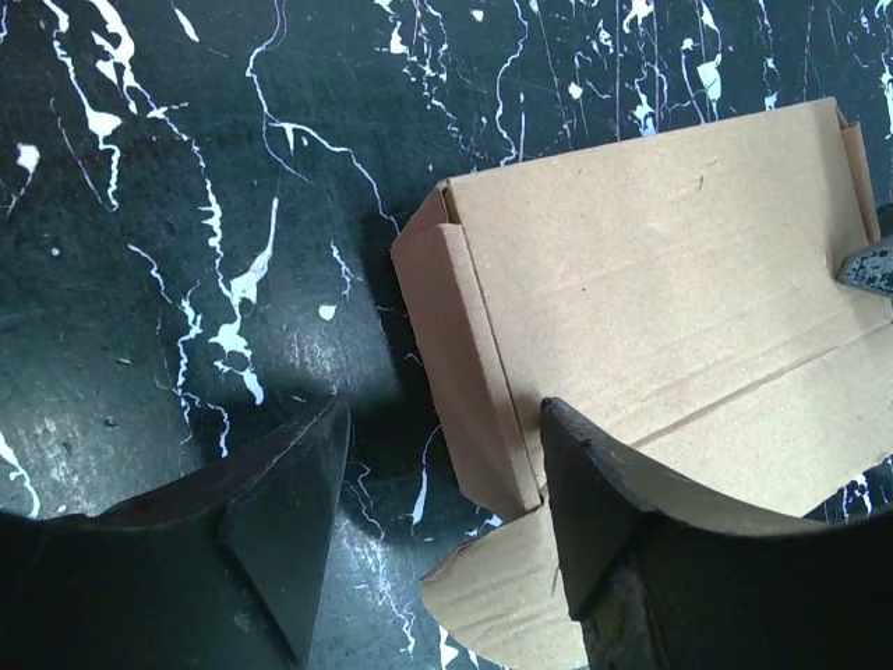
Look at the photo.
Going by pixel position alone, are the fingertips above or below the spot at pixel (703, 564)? above
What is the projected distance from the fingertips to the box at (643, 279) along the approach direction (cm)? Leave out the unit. 3.9
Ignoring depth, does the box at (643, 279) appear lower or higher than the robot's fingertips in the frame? higher
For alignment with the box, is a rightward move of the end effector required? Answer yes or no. yes
